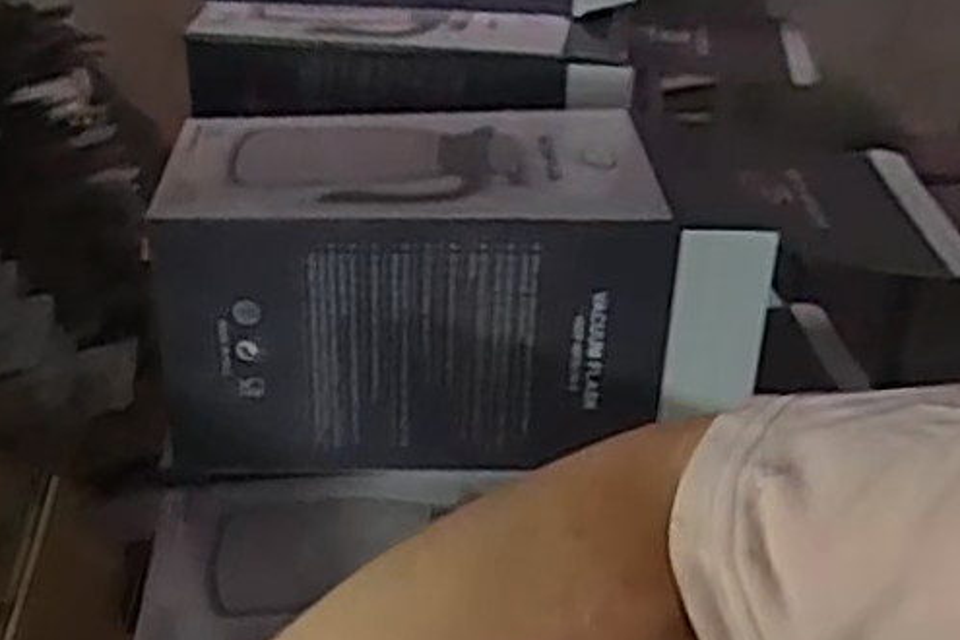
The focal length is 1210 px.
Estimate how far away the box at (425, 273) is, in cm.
66.0
